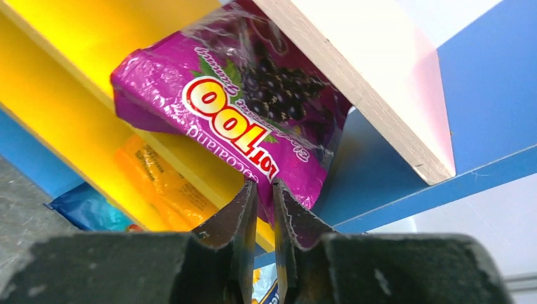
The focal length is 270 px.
does the gripper need to shift right to line up with the glossy purple grape-printed pouch at (x=222, y=85)
Answer yes or no.
No
For this image, determine the depth of the glossy purple grape-printed pouch at (x=222, y=85). Roughly is fine. Answer in a sentence.
Its depth is about 6 inches.
